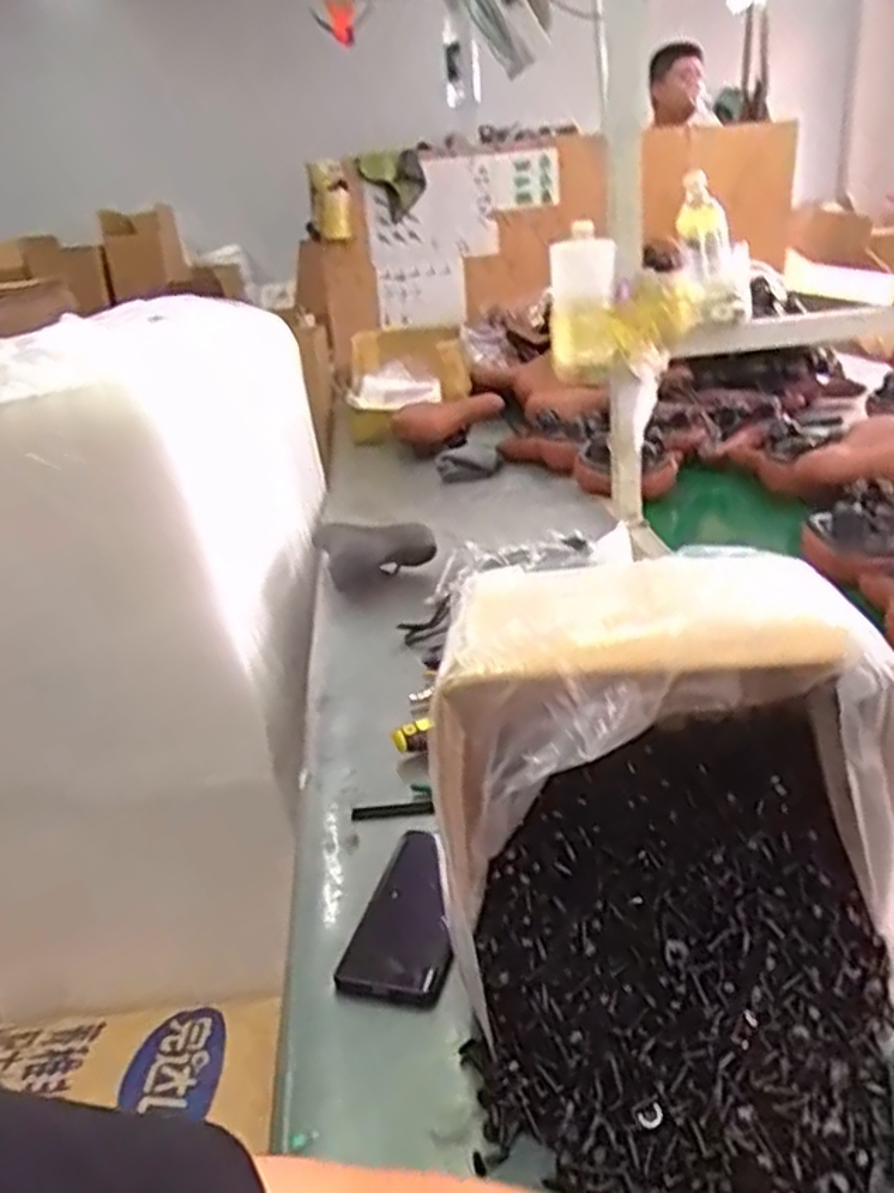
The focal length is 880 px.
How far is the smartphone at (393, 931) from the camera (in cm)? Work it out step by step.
Opposite edges: (431, 834), (352, 998)
Actual size across the line of sight ≈ 14.2 cm
Size in the image = √((431 - 352)² + (998 - 834)²) = 182 px
Distance = focal length · actual size / size in the image = 880 · 14.2 / 182 = 68.7 cm
